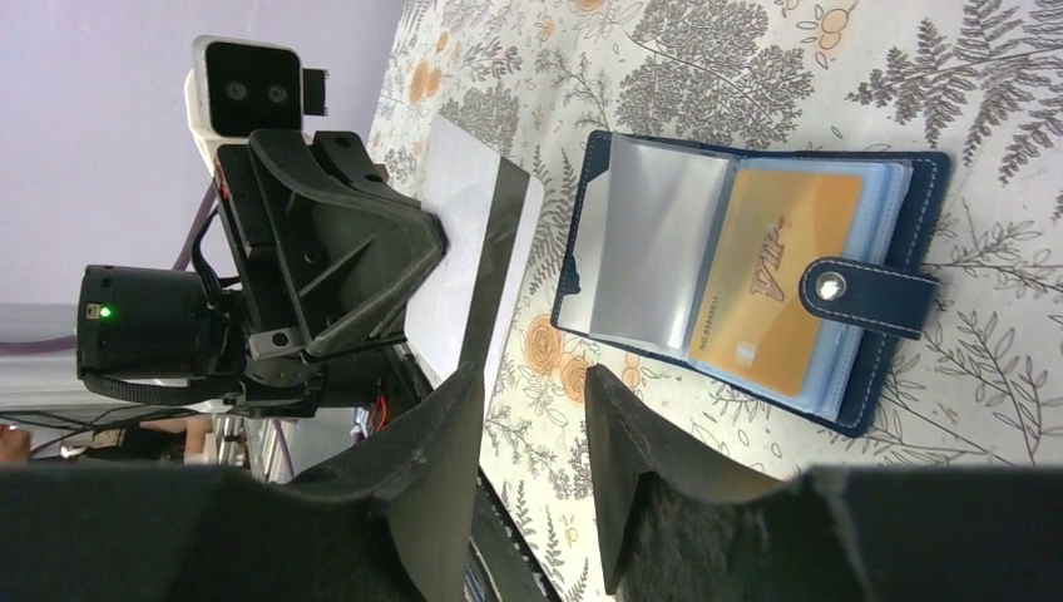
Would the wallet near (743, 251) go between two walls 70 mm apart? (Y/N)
N.
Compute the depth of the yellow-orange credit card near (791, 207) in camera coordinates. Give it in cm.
Depth: 21.3 cm.
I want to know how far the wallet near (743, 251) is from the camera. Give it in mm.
The depth is 229 mm.
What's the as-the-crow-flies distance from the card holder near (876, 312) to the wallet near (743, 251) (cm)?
6.4 cm or so.
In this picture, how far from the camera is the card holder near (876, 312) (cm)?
17.6 cm, roughly.
